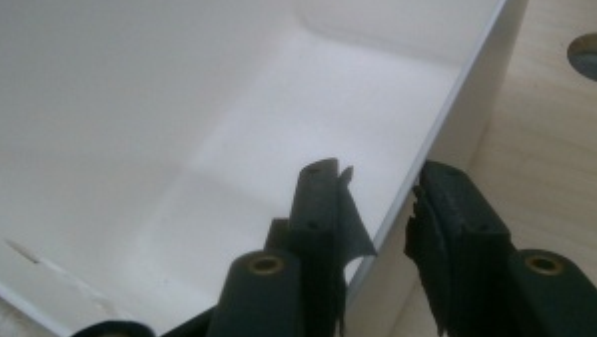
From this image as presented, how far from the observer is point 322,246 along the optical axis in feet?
0.244

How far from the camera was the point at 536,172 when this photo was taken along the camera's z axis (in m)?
0.247

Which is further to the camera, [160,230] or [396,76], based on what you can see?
[396,76]

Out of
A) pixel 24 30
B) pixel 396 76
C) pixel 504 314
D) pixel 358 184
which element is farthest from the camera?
pixel 396 76

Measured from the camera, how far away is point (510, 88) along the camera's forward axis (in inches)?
11.06

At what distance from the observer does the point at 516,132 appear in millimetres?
263

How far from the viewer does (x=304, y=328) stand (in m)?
0.069

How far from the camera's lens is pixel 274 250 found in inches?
2.91

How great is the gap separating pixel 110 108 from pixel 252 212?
0.318 feet

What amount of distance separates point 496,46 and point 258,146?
0.165 meters

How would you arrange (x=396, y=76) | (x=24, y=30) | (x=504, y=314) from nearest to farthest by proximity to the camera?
(x=504, y=314), (x=24, y=30), (x=396, y=76)

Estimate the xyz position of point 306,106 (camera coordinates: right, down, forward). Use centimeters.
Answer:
(0.6, -4.2, 29.7)

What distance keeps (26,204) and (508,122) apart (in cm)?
27.5

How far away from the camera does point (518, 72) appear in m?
0.287

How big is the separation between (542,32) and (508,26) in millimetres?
159

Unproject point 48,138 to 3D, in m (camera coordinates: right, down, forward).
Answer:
(-0.123, -0.015, 0.227)

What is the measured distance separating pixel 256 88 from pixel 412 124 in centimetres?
11.3

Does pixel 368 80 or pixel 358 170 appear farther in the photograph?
pixel 368 80

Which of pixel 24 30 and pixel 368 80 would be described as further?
pixel 368 80

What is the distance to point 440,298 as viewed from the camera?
0.253ft

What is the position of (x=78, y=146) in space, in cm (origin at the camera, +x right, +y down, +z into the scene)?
(-11.5, -1.2, 23.9)

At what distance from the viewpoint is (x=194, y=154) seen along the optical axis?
291mm

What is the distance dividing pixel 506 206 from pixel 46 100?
24.8 centimetres
